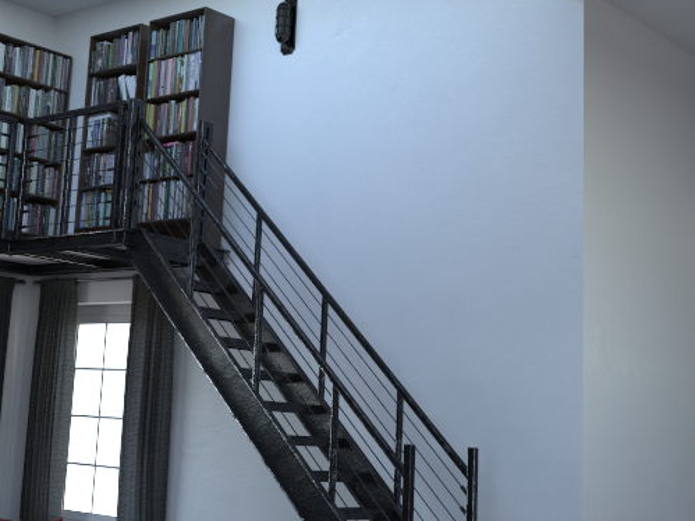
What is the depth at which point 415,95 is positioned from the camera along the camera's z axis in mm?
7373

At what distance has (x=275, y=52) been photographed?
8.13 meters

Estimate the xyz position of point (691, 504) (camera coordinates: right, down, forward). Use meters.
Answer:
(1.95, 1.39, 7.42)

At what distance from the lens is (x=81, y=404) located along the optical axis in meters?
9.06

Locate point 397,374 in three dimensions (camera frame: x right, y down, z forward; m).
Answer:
(0.28, 0.64, 7.19)

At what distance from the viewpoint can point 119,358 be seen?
8875 mm

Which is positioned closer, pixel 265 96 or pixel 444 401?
pixel 444 401

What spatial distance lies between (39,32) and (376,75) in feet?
11.0

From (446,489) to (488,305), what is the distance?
1.02 m

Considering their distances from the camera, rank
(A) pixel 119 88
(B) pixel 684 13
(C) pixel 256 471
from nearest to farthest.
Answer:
1. (B) pixel 684 13
2. (C) pixel 256 471
3. (A) pixel 119 88

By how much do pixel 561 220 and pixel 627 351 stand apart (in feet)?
2.71

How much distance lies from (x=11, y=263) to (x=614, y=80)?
4694 millimetres

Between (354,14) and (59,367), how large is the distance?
334cm

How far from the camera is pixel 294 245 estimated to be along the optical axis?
7797mm

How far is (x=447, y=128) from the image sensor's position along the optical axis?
7.20 metres

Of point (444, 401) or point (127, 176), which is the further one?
point (127, 176)

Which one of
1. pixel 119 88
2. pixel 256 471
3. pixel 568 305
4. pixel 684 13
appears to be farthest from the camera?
pixel 119 88

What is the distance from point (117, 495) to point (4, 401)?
1.41m

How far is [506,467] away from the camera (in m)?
6.69

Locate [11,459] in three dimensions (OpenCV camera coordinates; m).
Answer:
(-2.52, 1.49, 9.19)

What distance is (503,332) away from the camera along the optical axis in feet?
22.3

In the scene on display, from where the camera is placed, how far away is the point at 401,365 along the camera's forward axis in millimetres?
7180

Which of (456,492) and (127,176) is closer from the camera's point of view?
(456,492)
